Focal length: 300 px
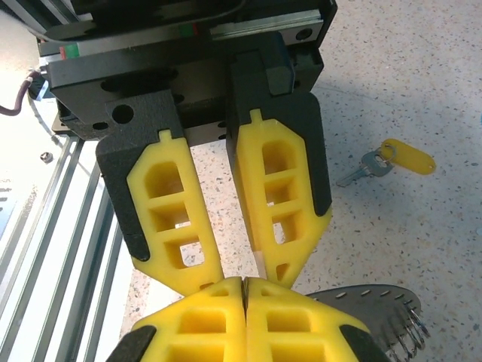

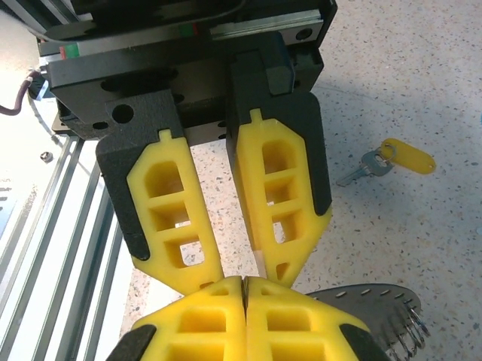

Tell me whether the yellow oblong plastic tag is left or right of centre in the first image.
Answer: Right
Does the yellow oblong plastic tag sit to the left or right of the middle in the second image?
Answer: Right
